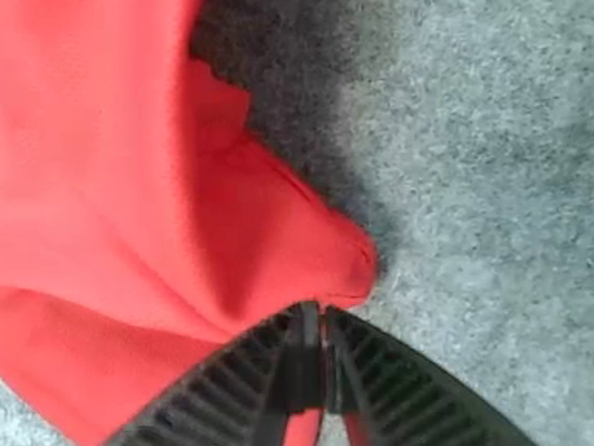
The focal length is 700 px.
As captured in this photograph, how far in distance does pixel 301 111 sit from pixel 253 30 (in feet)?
0.085

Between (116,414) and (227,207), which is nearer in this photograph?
(227,207)

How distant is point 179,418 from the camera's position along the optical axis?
10.1cm

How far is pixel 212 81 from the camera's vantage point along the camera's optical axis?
0.558 ft

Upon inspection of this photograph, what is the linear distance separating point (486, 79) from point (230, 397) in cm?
11.1

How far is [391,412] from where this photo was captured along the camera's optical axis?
10.1cm

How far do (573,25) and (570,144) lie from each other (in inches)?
1.17

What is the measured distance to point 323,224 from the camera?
0.169 meters

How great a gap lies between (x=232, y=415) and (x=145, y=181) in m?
0.059

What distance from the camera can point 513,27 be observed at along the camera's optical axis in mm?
172

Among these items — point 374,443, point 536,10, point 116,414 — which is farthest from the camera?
point 116,414

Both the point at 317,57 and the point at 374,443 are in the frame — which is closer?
the point at 374,443

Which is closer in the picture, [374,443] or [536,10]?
[374,443]

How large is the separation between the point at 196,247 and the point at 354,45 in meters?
0.074

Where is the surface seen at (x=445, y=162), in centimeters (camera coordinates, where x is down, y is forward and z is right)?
(-1.6, 18.1, 3.9)

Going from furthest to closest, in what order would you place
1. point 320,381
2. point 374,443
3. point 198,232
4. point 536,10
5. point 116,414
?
point 116,414, point 536,10, point 198,232, point 320,381, point 374,443

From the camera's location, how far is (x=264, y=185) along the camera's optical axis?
0.167m

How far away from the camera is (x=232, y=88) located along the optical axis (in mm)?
180

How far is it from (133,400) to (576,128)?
13.9 centimetres

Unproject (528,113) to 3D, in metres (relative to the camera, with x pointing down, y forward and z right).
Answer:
(-0.028, 0.173, 0.059)

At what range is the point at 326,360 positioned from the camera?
0.119 meters

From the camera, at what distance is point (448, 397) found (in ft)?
0.331

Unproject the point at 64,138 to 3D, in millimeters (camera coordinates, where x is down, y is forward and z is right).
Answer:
(-19, 161, -52)
